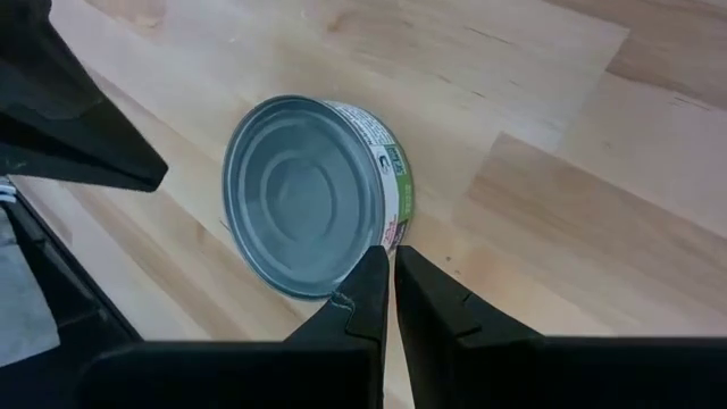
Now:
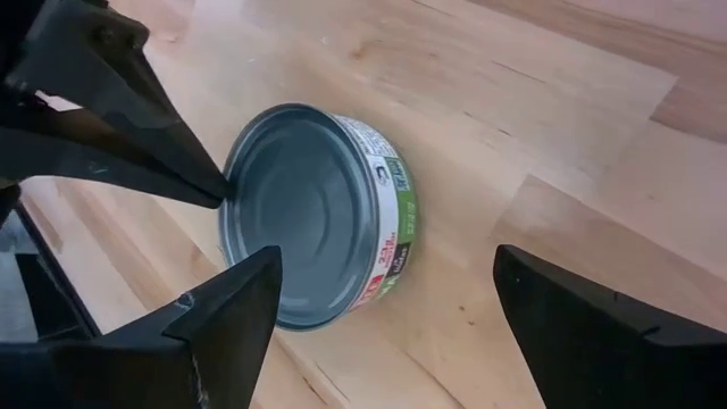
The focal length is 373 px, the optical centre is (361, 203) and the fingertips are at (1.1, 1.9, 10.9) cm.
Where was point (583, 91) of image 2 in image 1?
[548, 50]
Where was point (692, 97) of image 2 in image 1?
[640, 46]
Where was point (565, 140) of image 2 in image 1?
[532, 97]
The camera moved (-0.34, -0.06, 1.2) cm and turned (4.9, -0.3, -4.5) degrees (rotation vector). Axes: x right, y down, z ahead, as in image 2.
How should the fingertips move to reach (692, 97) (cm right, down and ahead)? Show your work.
In image 1: (640, 46)
Lens distortion: small
Corrected for the turn = (640, 46) rotated by (-4.9, 0.3, 4.5) degrees = (645, 103)
Disparity in x = 645 - 692 = -47 px
Pixels from centre = 645 - 361 = 284 px
Depth = (focal length * move right - pixels from centre * move ahead) / disparity = (373 * (-0.34) - 284 * 1.2) / (-47) = (-126.82 - 340.8) / (-47) = -467.62 / (-47) = 9.9 cm
Right of the camera: about 8.9 cm
Down from the camera: about -2.9 cm
From the fingertips = (right, down, depth) - fingertips = (8.9, -2.9, 9.9) - (1.1, 1.9, 10.9) = (7.8, -4.8, -1.0) cm
Between the fingers? no
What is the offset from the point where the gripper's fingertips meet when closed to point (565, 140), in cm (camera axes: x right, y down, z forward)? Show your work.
In image 1: (532, 97)
Lens distortion: small
Corrected for the turn = (532, 97) rotated by (-4.9, 0.3, 4.5) degrees = (538, 144)
Disparity in x = 538 - 565 = -27 px
Pixels from centre = 538 - 361 = 177 px
Depth = (focal length * move right - pixels from centre * move ahead) / disparity = (373 * (-0.34) - 177 * 1.2) / (-27) = (-126.82 - 212.4) / (-27) = -339.22 / (-27) = 12.6 cm
Right of the camera = (x - centre x) * depth / focal length = (565 - 361) * 12.6 / 373 = 6.9 cm
Down from the camera = (y - centre y) * depth / focal length = (140 - 203) * 12.6 / 373 = -2.1 cm
From the fingertips = (right, down, depth) - fingertips = (6.9, -2.1, 12.6) - (1.1, 1.9, 10.9) = (5.8, -4.0, 1.7) cm
Between the fingers? no
